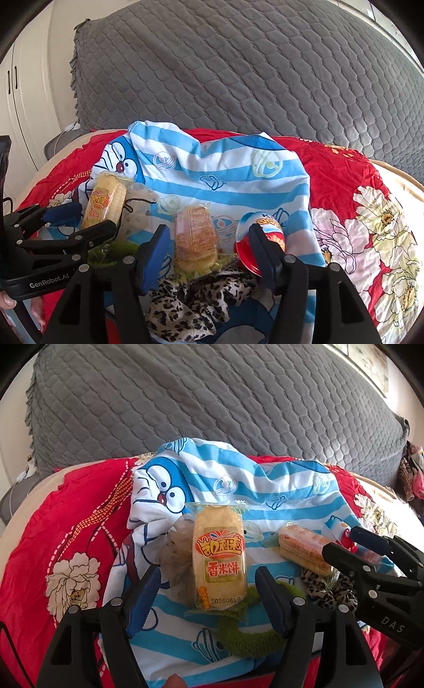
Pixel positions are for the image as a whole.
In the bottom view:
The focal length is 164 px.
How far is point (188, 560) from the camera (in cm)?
14.1
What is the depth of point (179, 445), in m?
0.177
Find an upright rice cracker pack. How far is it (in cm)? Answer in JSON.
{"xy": [220, 558], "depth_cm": 11.3}
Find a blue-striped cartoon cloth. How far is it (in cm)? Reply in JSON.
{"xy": [238, 487], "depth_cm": 21.5}
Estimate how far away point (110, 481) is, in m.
0.252
